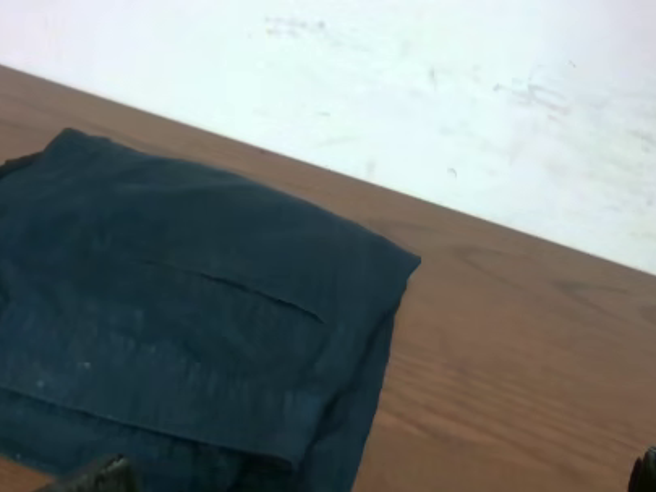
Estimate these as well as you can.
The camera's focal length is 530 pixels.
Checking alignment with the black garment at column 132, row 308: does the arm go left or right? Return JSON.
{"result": "left"}
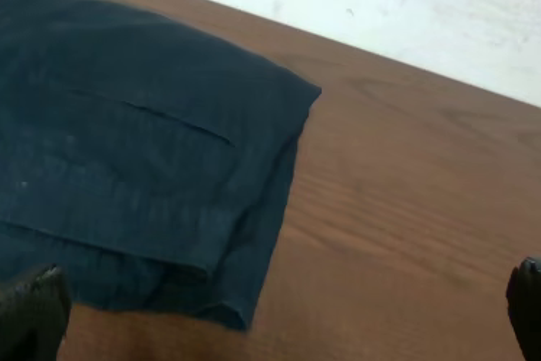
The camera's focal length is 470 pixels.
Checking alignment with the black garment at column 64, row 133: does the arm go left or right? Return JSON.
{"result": "left"}
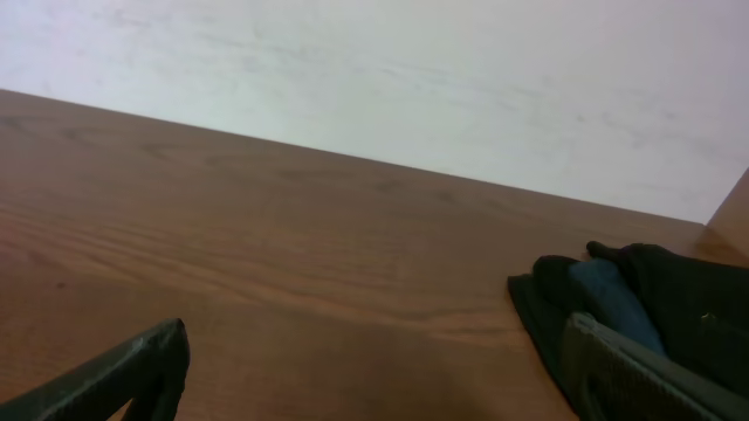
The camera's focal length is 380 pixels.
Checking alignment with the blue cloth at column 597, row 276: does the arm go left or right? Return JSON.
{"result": "right"}
